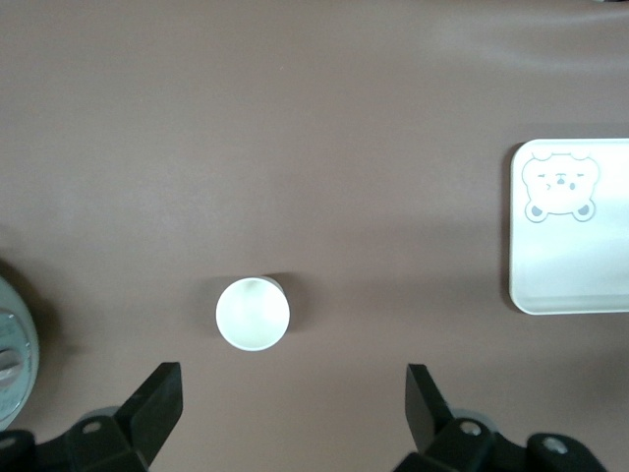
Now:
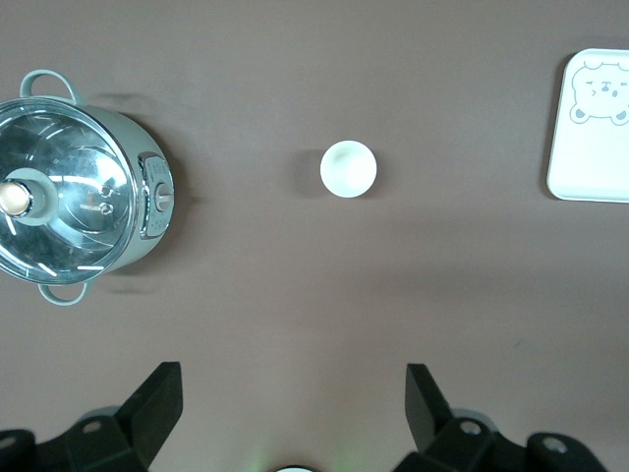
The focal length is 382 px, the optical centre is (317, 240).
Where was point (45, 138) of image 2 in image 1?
out of view
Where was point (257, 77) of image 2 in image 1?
[142, 194]
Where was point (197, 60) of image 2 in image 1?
[65, 179]
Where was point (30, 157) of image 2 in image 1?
out of view
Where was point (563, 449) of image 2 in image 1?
on the gripper
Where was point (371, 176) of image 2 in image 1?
[281, 321]
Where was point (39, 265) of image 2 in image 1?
out of view
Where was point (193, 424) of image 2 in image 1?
out of view
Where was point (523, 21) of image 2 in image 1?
[455, 111]
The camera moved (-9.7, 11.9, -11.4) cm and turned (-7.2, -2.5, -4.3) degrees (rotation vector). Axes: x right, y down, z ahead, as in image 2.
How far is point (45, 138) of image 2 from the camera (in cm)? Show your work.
In image 1: out of view, so can't triangulate
Depth by eye: about 51.7 cm
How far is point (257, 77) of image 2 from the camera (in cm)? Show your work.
In image 1: (142, 194)
Lens distortion: small
With the camera's turn undone = (142, 194) rotated by (7.2, 2.5, 4.3) degrees = (163, 133)
Shift in x = 163 - 257 = -94 px
Pixels from centre = 163 - 317 = -154 px
Depth = (focal length * move right - pixels from centre * move ahead) / shift = (382 * (-9.7) - (-154) * (-11.4)) / (-94) = (-3705.4 - 1755.6) / (-94) = -5461 / (-94) = 58.1 cm
